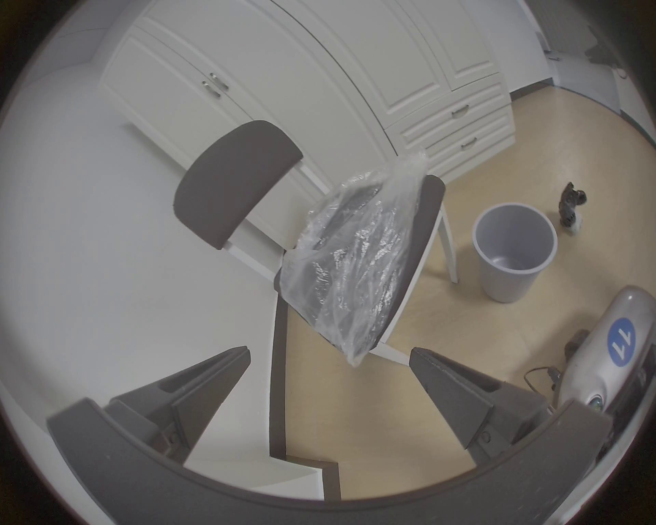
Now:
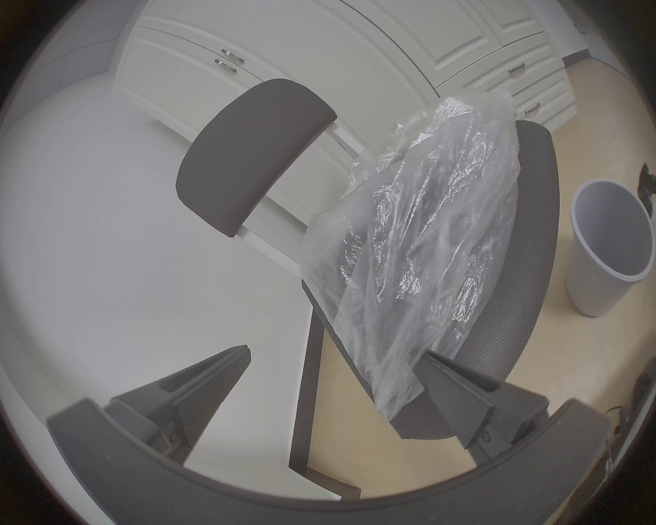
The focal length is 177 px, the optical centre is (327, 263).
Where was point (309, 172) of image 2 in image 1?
[274, 192]
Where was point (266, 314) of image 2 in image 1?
[236, 318]
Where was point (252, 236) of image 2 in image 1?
[235, 249]
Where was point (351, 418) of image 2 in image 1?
[318, 402]
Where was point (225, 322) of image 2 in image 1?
[200, 326]
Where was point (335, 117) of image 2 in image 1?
[302, 156]
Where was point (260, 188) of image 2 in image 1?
[242, 212]
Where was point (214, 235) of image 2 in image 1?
[186, 245]
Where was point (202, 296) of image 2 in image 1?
[178, 302]
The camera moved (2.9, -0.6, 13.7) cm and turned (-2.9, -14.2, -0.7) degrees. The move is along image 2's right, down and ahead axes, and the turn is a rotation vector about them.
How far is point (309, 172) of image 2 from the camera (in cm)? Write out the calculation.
In image 1: (274, 192)
Lens distortion: too large to triangulate
Depth ≈ 68.7 cm
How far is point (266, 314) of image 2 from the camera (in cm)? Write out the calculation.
In image 1: (236, 318)
Lens distortion: too large to triangulate
Depth ≈ 74.0 cm
